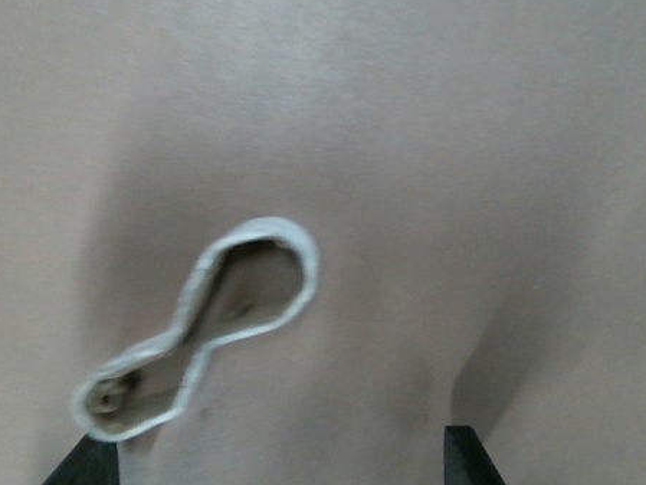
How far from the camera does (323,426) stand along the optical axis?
6.03 inches

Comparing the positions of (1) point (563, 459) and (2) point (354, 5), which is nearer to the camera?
(2) point (354, 5)

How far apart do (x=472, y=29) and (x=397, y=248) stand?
57 mm

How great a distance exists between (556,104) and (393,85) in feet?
0.135

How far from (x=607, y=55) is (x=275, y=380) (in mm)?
119

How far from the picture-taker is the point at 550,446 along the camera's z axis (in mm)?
154

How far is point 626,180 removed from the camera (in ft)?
0.466

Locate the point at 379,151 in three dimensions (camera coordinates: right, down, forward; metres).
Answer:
(0.014, -0.023, 0.141)

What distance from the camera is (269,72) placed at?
0.451 feet

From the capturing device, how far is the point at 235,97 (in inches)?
5.46

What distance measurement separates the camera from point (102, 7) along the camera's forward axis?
13.5cm

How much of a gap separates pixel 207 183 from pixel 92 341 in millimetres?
53

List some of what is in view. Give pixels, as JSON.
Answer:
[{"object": "pale beige twisted rubber band", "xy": [202, 327]}]

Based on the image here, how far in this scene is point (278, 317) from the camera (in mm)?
146

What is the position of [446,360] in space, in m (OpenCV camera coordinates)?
(0.033, 0.032, 0.150)

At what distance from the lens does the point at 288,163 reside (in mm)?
141
